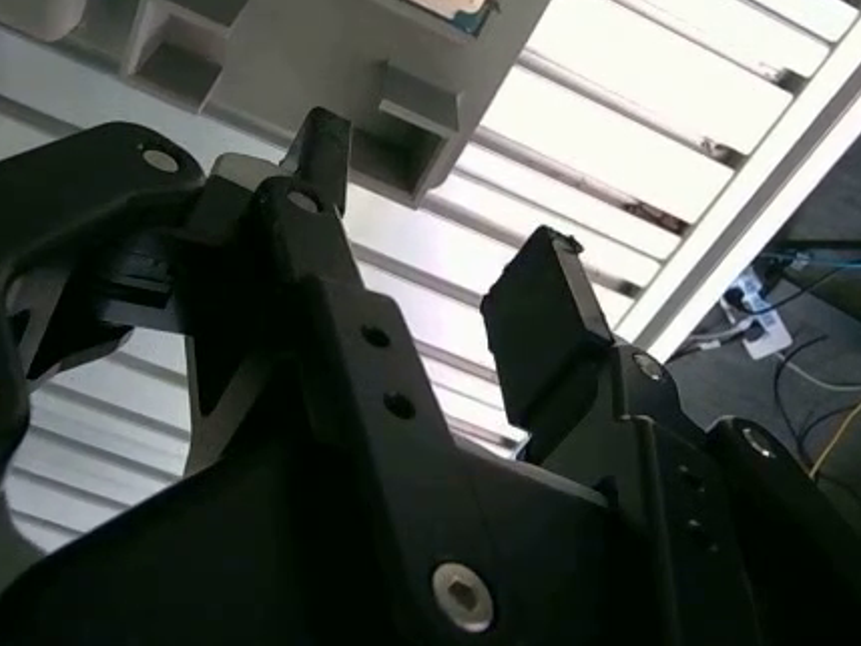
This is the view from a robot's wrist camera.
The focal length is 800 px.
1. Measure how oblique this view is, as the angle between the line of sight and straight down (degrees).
39
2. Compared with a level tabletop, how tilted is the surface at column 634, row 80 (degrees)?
0
